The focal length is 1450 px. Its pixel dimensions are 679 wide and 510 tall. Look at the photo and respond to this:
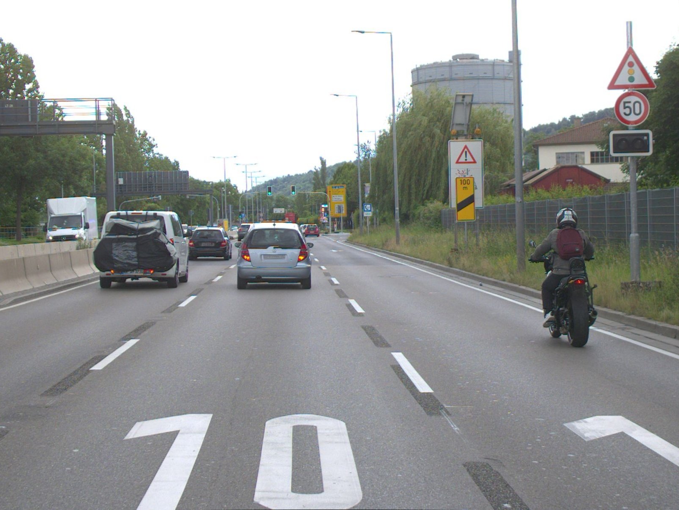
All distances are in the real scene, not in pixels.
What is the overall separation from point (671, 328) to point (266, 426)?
1041 cm

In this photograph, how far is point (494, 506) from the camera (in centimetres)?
785

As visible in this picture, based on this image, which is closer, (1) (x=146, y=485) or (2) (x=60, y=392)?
(1) (x=146, y=485)

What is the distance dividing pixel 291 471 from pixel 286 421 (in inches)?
86.3

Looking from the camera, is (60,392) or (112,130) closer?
(60,392)

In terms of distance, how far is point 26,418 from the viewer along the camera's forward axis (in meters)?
11.3

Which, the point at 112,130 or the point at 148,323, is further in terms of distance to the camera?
the point at 112,130

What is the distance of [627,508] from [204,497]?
7.57ft

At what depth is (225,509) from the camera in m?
7.84

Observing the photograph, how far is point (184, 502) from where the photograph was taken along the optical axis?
7.93 m

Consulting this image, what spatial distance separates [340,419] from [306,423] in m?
0.27

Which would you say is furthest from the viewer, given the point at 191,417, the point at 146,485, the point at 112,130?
the point at 112,130

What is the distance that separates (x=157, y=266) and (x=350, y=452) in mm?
23453

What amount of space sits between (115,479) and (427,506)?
1979 mm

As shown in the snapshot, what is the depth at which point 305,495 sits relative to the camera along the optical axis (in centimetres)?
821

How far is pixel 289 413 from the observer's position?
1163 centimetres

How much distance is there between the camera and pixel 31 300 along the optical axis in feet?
95.1

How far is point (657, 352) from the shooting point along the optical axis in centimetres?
1727

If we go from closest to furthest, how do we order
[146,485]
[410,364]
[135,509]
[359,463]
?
[135,509], [146,485], [359,463], [410,364]

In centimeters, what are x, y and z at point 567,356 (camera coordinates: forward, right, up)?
(1680, 262, -116)

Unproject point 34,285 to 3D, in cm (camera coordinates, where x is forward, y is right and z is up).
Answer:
(3213, -676, -68)

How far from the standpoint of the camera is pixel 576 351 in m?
17.4

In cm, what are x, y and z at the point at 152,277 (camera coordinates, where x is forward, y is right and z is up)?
(3369, -433, -52)
